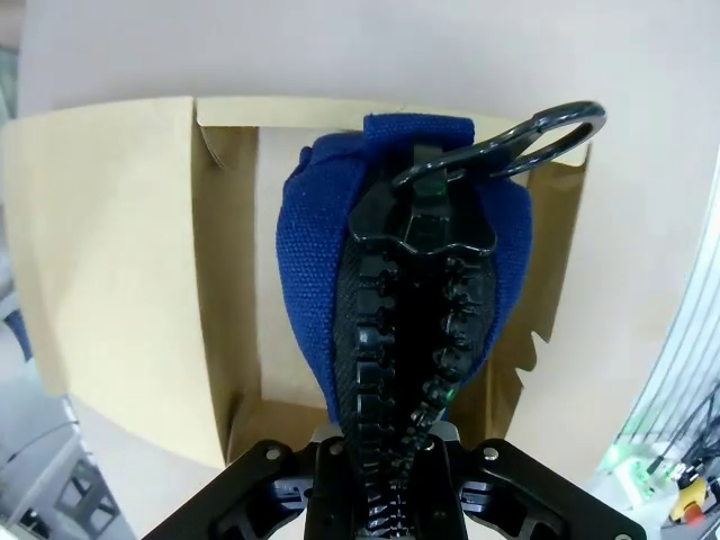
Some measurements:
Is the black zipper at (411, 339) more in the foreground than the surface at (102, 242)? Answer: Yes
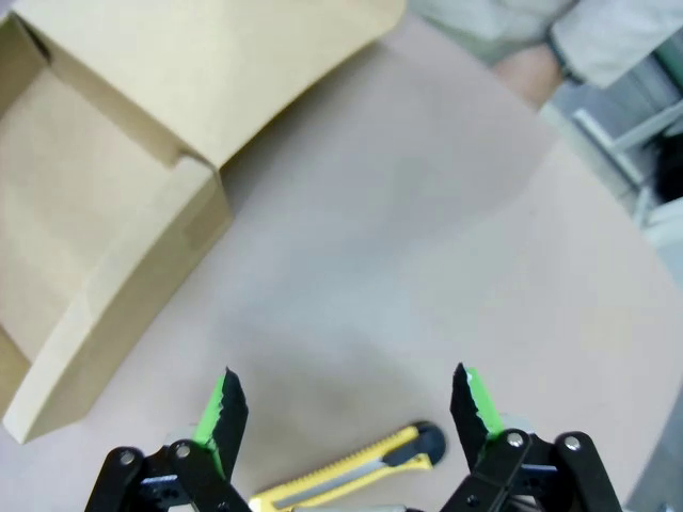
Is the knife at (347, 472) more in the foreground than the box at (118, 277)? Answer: No
